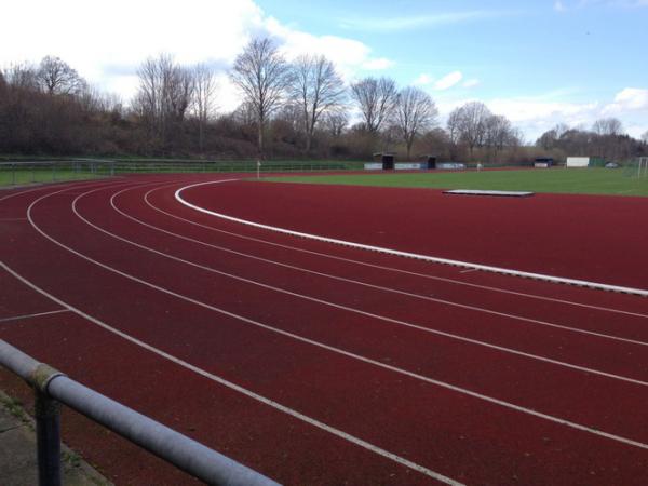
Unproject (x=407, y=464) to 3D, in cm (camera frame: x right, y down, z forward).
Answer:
(60, 159, 376)

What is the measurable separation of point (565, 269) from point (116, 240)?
10.4 metres

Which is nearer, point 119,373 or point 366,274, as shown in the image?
point 119,373

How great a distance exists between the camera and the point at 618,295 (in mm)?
8734

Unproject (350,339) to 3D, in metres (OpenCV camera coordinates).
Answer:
(0.32, 1.17, 6.33)

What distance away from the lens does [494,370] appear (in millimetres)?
5453

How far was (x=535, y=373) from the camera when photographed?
17.7 feet

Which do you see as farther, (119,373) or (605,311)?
(605,311)

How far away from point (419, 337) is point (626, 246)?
9.45 metres

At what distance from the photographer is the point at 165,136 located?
72625 millimetres

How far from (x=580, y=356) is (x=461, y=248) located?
7273mm

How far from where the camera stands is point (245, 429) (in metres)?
4.22

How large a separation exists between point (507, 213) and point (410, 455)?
17552 millimetres

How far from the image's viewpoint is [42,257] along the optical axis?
10.9 meters

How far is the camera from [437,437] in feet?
13.6

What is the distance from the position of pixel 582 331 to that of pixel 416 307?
222cm

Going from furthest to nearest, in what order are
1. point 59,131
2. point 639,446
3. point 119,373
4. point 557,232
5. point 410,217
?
point 59,131 → point 410,217 → point 557,232 → point 119,373 → point 639,446

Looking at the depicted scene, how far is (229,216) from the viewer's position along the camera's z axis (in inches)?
733

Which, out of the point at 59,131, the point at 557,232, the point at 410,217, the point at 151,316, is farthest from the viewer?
the point at 59,131

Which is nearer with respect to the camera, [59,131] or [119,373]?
[119,373]

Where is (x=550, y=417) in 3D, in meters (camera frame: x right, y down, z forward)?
(1.93, 1.49, 4.48)

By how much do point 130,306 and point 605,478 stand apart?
244 inches

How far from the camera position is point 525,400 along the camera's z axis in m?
4.80
